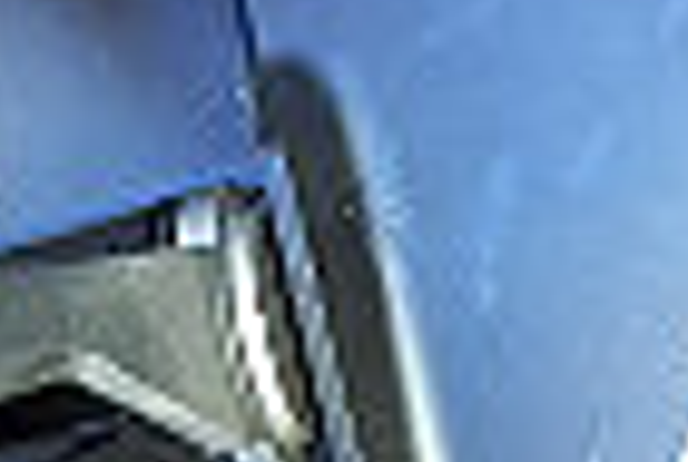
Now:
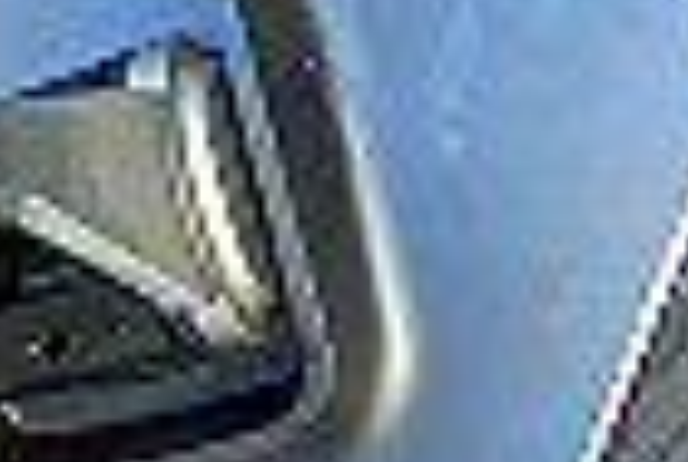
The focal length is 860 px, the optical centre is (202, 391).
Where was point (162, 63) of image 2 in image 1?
[211, 212]
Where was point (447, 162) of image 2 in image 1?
[485, 309]
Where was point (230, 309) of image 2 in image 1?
[270, 448]
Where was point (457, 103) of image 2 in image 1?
[495, 254]
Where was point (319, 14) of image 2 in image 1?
[358, 161]
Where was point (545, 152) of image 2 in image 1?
[581, 304]
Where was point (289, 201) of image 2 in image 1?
[328, 339]
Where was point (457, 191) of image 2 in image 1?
[494, 337]
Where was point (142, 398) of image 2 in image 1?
out of view
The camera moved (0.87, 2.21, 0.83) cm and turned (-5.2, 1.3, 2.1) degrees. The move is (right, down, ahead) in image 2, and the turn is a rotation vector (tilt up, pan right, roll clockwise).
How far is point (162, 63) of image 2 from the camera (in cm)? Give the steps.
Match in image 1: (211, 212)
Lens distortion: small
Without the rotation = (211, 212) rotated by (5.2, -1.3, -2.1) degrees = (183, 129)
Disparity in y = 129 - 63 = 66 px
Pixels from centre = 129 - 391 = -262 px
Depth = (focal length × move down - pixels from centre × move ahead) / disparity = (860 × 2.21 - (-262) × 0.83) / 66 = (1900.6 - (-217.46)) / 66 = 2118.06 / 66 = 32.1 cm
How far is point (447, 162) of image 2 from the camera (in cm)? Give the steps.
Match in image 1: (485, 309)
Lens distortion: small
Without the rotation = (485, 309) rotated by (5.2, -1.3, -2.1) degrees = (463, 220)
Disparity in y = 220 - 162 = 58 px
Pixels from centre = 220 - 391 = -171 px
Depth = (focal length × move down - pixels from centre × move ahead) / disparity = (860 × 2.21 - (-171) × 0.83) / 58 = (1900.6 - (-141.93)) / 58 = 2042.53 / 58 = 35.2 cm
